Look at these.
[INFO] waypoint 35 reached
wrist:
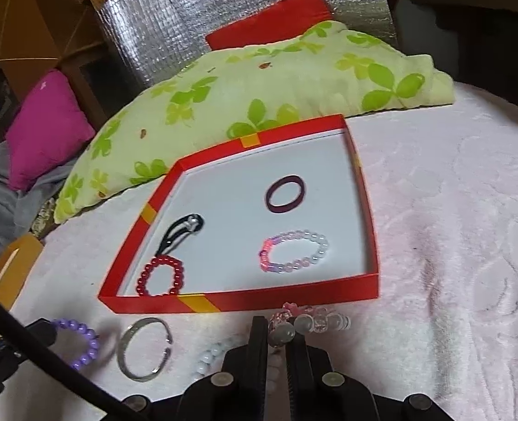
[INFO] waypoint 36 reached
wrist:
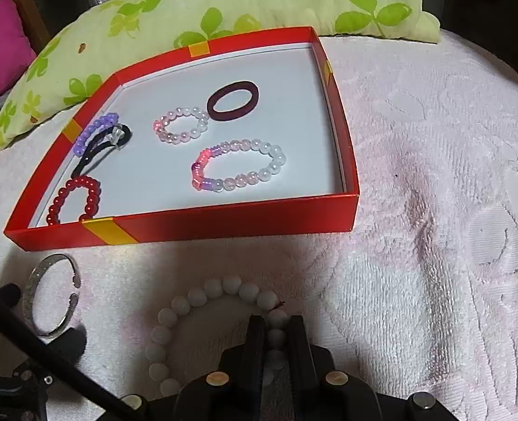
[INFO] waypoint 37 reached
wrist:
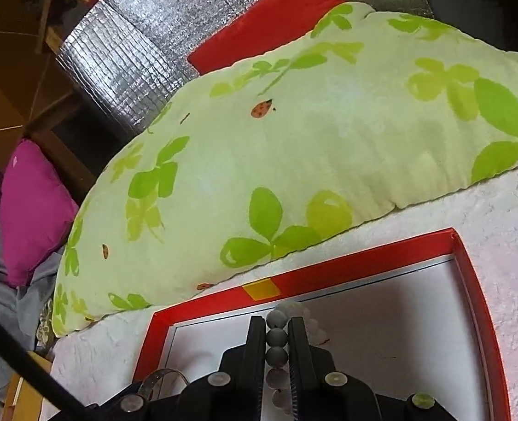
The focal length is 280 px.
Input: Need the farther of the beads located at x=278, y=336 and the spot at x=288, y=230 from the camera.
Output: The spot at x=288, y=230.
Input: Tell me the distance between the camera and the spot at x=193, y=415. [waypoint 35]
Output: ~5.5 cm.
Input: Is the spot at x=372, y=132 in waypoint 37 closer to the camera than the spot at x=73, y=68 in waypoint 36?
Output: Yes.
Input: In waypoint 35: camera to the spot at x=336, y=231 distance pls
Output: ~24.1 cm.
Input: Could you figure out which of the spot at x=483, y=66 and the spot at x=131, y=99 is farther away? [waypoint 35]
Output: The spot at x=131, y=99.
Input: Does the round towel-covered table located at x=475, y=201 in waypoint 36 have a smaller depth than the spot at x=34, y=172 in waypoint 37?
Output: Yes.
